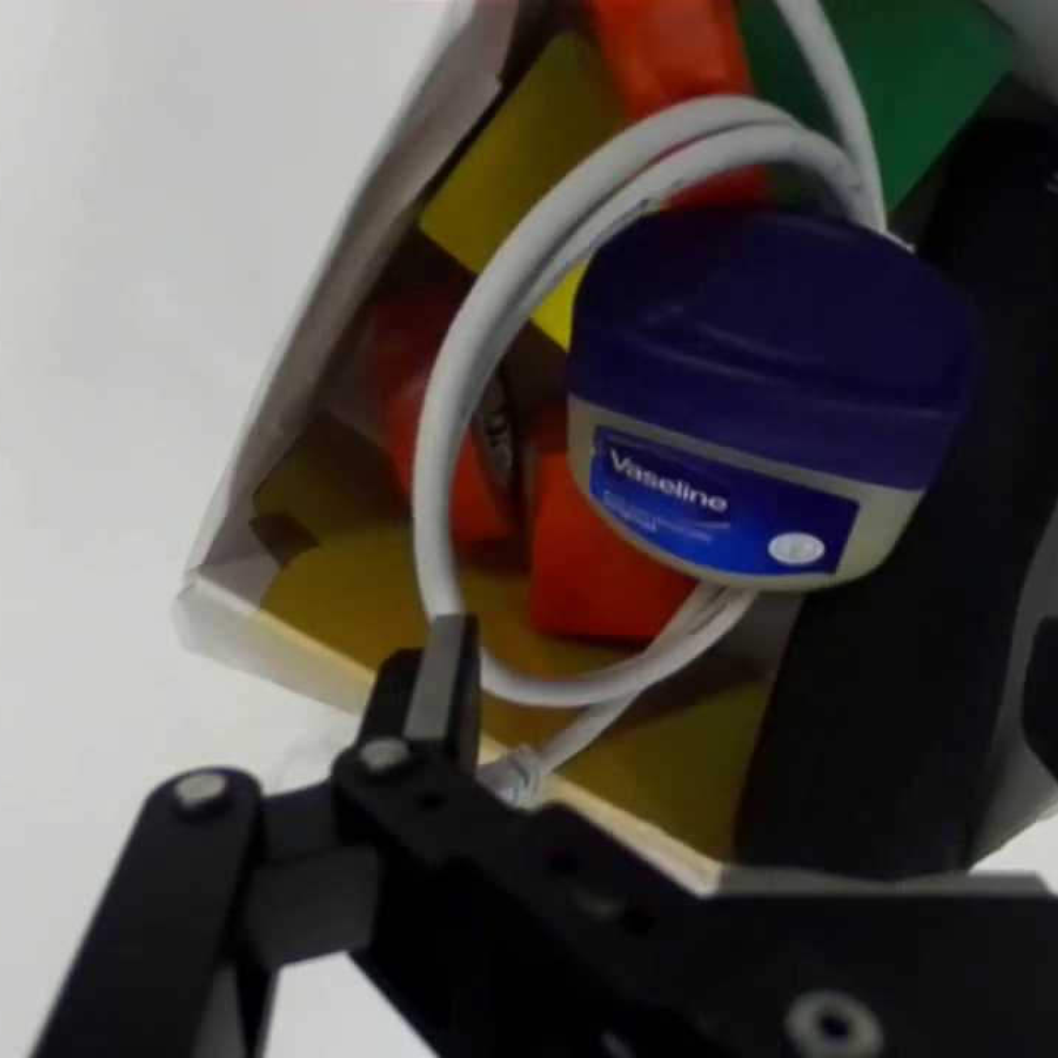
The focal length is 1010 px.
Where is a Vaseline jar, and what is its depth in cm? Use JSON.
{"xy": [772, 398], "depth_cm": 16.6}
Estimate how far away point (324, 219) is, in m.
0.264
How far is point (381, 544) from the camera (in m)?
0.250
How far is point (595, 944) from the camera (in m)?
0.080
